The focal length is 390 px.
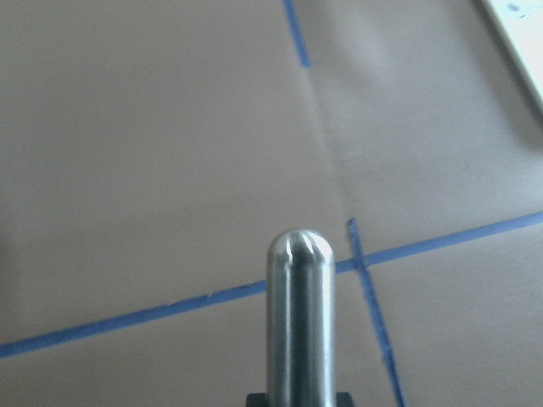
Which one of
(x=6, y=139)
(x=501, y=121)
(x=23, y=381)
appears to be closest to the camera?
(x=23, y=381)

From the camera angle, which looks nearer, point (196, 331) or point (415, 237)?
point (196, 331)

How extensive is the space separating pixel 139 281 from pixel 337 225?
19.5 centimetres

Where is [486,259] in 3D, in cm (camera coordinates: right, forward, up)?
(21.5, 39.5, -5.3)

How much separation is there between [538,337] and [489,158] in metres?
0.189

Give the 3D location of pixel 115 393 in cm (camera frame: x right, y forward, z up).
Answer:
(-12.6, 31.8, -15.1)

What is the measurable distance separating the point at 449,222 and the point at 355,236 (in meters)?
0.102

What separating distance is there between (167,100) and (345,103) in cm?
19.9

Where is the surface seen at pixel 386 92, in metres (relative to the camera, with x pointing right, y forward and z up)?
(0.133, 0.457, 0.131)

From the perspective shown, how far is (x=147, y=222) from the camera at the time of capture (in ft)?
1.255

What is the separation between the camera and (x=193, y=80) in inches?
17.43

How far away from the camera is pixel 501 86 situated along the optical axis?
1.501 feet

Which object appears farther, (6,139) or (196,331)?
(6,139)

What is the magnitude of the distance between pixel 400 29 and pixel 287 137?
20.6cm

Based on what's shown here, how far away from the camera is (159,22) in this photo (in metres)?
0.466

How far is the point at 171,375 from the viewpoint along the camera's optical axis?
1.072ft

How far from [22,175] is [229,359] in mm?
269

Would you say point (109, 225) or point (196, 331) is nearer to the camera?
point (196, 331)

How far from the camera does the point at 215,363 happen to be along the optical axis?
333 mm

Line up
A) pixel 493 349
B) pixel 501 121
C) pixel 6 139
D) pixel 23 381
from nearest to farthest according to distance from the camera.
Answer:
pixel 23 381 → pixel 493 349 → pixel 6 139 → pixel 501 121

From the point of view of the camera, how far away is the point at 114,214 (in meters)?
0.383

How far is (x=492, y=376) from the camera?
0.346 metres

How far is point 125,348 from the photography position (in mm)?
333
